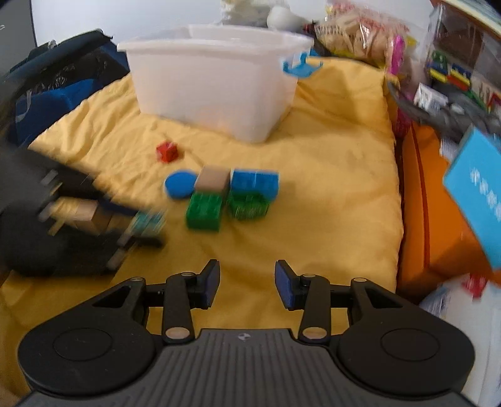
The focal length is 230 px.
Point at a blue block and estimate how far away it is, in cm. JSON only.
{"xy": [263, 182], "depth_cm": 24.0}
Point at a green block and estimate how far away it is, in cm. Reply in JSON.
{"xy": [204, 211], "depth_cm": 21.4}
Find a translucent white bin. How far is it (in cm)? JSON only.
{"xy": [219, 78], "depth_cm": 25.1}
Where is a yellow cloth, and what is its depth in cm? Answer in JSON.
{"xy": [333, 221], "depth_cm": 23.1}
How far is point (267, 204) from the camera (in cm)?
22.7
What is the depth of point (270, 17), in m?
0.467
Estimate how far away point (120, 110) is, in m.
0.350
